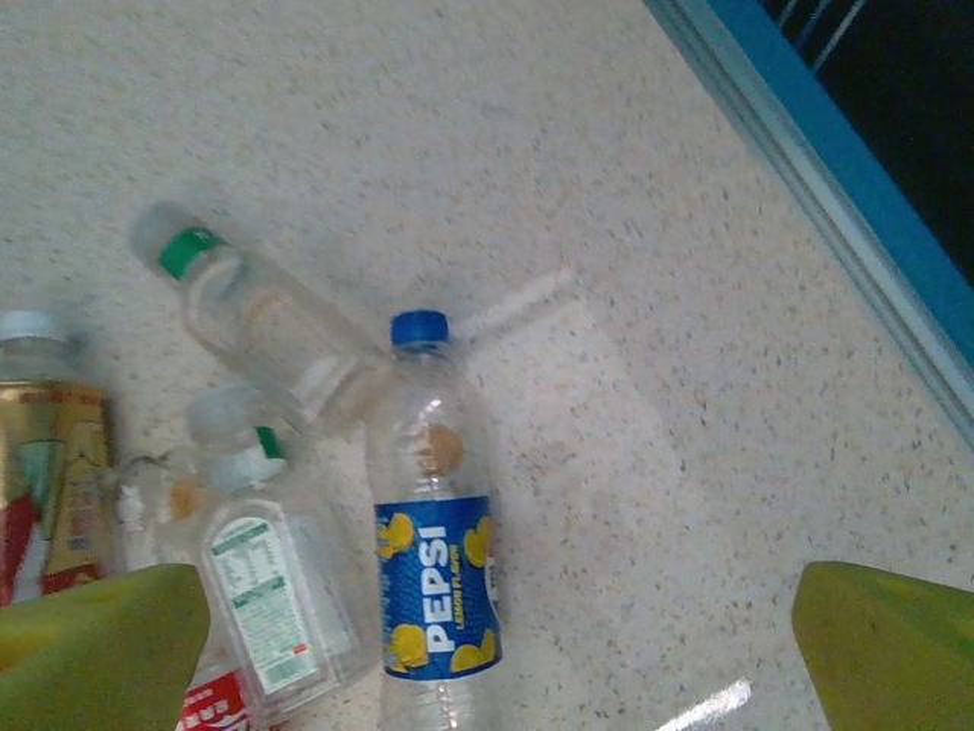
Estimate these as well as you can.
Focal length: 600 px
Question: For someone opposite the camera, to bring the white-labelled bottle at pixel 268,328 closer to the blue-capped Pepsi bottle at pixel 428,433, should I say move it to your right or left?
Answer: Left.

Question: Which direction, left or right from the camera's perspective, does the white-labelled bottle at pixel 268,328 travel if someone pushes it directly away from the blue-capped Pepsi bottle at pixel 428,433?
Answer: Left.

